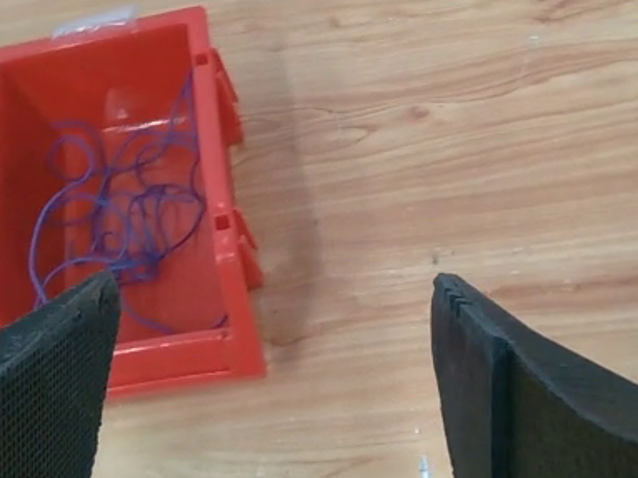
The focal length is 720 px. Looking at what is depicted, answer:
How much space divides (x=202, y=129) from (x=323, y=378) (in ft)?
0.44

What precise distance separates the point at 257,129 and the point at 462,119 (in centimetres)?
11.7

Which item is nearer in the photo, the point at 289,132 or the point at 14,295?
the point at 14,295

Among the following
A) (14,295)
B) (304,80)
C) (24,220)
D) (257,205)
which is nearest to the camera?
(14,295)

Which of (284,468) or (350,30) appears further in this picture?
(350,30)

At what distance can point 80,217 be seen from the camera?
405mm

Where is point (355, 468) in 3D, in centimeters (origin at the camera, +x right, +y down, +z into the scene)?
(1.7, 10.7, 34.0)

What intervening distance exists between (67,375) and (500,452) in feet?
0.22

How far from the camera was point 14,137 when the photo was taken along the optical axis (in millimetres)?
361

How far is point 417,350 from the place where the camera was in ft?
1.17

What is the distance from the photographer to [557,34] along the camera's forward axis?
413mm

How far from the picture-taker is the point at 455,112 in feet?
1.32

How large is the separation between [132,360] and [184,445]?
55mm

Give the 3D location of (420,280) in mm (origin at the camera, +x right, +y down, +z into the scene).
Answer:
(52, 21, 369)

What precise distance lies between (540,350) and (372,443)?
0.826ft

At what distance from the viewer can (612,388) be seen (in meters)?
0.09

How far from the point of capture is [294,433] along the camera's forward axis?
0.35 m

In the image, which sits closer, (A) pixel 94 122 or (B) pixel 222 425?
(B) pixel 222 425

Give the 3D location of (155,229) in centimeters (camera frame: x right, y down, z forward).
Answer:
(-9.1, -0.6, 39.7)

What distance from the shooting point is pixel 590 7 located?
416 millimetres

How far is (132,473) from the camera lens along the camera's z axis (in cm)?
35.2

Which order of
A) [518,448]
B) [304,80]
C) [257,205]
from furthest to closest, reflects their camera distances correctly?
[304,80] → [257,205] → [518,448]

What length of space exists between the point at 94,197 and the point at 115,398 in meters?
0.12
